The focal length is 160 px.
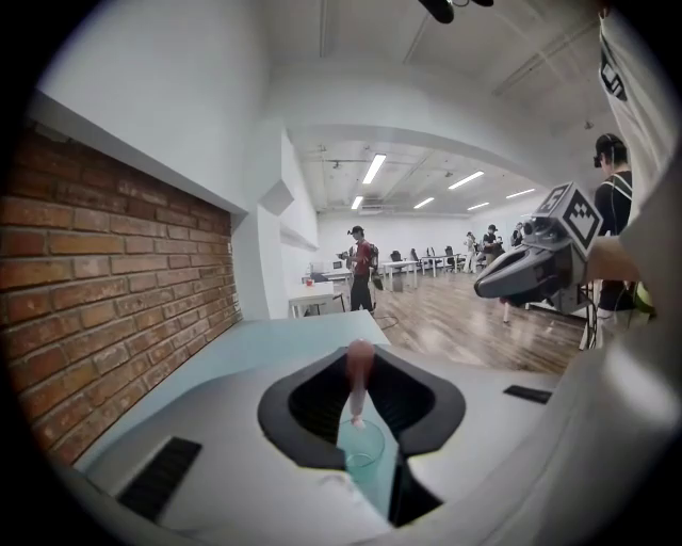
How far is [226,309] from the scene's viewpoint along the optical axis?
0.742 m

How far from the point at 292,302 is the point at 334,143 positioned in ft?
8.405

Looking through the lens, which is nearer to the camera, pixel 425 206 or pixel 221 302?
pixel 221 302

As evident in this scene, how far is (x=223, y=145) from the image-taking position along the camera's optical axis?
52.3 centimetres

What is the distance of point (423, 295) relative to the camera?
3.265 metres

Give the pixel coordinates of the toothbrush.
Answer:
(356, 394)

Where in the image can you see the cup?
(362, 458)

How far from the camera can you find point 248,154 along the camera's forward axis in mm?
797

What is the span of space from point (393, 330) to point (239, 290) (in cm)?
187.0

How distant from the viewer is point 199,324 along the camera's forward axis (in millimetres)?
527

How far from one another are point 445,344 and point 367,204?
4.097 m

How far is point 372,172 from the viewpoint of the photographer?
2.901m

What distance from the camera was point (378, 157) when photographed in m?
2.399

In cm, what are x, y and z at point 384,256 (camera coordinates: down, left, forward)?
(-43.4, -108.7, 463.0)

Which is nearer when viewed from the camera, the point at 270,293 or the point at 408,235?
the point at 270,293

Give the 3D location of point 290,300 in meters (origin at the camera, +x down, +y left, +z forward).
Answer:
(0.247, 0.482, 1.316)

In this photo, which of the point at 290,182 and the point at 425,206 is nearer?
the point at 290,182

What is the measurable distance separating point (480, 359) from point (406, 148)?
3357 mm

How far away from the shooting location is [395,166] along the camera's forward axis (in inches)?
120.96
